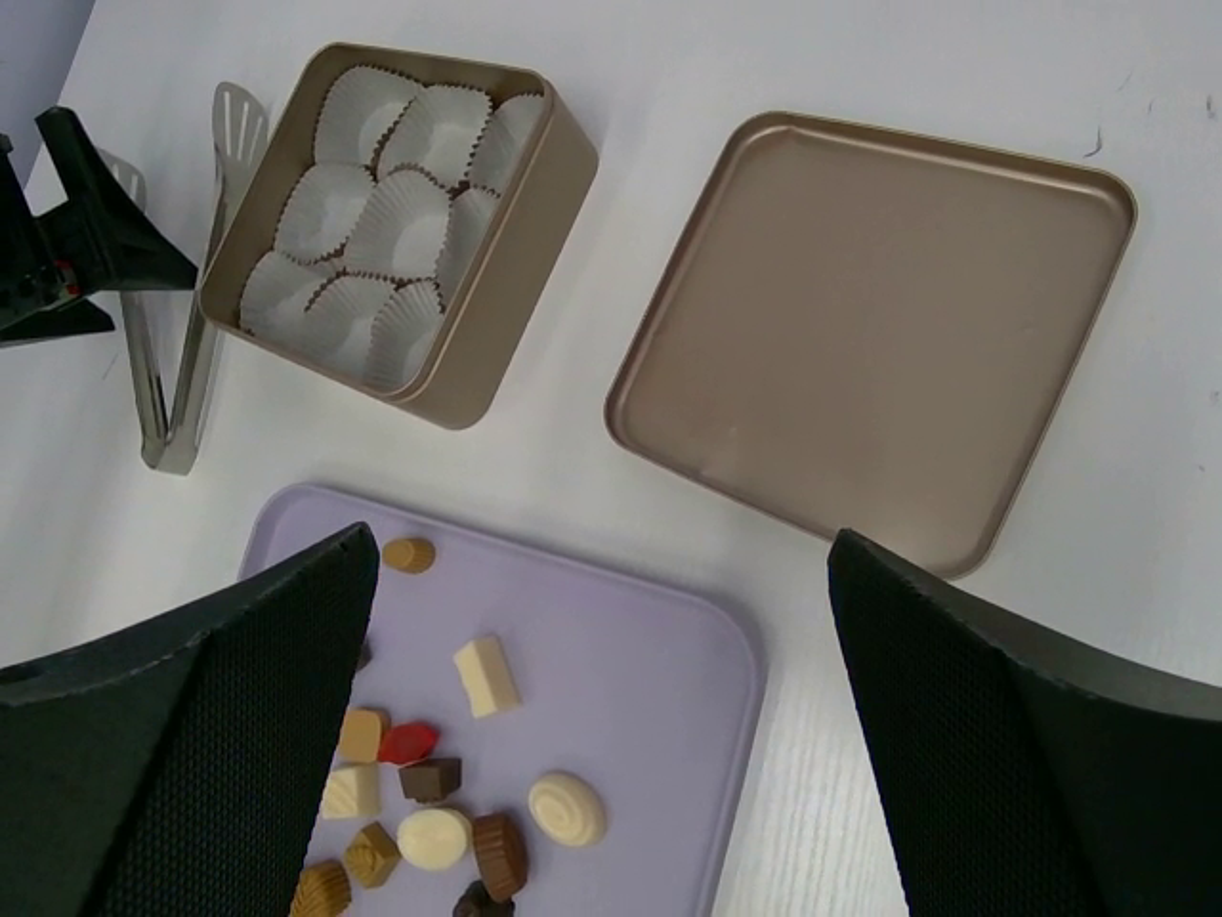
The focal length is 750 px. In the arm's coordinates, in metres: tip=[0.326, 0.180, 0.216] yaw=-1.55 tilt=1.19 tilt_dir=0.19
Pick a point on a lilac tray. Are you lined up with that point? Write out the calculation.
Lilac tray: at (638, 677)
Where the gripper would land if lowered straight down: (787, 618)
Error right in the picture ≈ -0.070 m
Error up in the picture ≈ -0.025 m
Picture right, in the arm's axes = (cos(yaw), sin(yaw)) = (cos(-1.55), sin(-1.55)) = (0.021, -1.000)
Picture up, in the arm's axes = (-sin(yaw), cos(yaw)) = (1.000, 0.021)
Move = error right × picture right + error up × picture up = -0.070 × (0.021, -1.000) + (-0.025) × (1.000, 0.021) = (-0.026, 0.069) m
Goal = tip + move = (0.326, 0.180) + (-0.026, 0.069) = (0.300, 0.249) m
Distance to move = √((-0.026)² + 0.069²) = 0.074 m
Lined up (within 0.02 m)? 0.074 ≥ 0.02, so no
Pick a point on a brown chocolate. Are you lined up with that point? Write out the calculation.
Brown chocolate: at (503, 860)
Where the gripper would land if lowered straight down: (787, 618)
Error right in the picture ≈ -0.127 m
Error up in the picture ≈ -0.103 m
Picture right, in the arm's axes = (cos(yaw), sin(yaw)) = (cos(-1.55), sin(-1.55)) = (0.021, -1.000)
Picture up, in the arm's axes = (-sin(yaw), cos(yaw)) = (1.000, 0.021)
Move = error right × picture right + error up × picture up = -0.127 × (0.021, -1.000) + (-0.103) × (1.000, 0.021) = (-0.106, 0.125) m
Goal = tip + move = (0.326, 0.180) + (-0.106, 0.125) = (0.220, 0.305) m
Distance to move = √((-0.106)² + 0.125²) = 0.164 m
Lined up (within 0.02 m)? 0.164 ≥ 0.02, so no
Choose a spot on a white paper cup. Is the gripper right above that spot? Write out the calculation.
White paper cup: at (367, 100)
Where the gripper would land if lowered straight down: (787, 618)
Error right in the picture ≈ -0.229 m
Error up in the picture ≈ 0.317 m
Picture right, in the arm's axes = (cos(yaw), sin(yaw)) = (cos(-1.55), sin(-1.55)) = (0.021, -1.000)
Picture up, in the arm's axes = (-sin(yaw), cos(yaw)) = (1.000, 0.021)
Move = error right × picture right + error up × picture up = -0.229 × (0.021, -1.000) + 0.317 × (1.000, 0.021) = (0.312, 0.236) m
Goal = tip + move = (0.326, 0.180) + (0.312, 0.236) = (0.638, 0.416) m
Distance to move = √(0.312² + 0.236²) = 0.391 m
Lined up (within 0.02 m)? 0.391 ≥ 0.02, so no
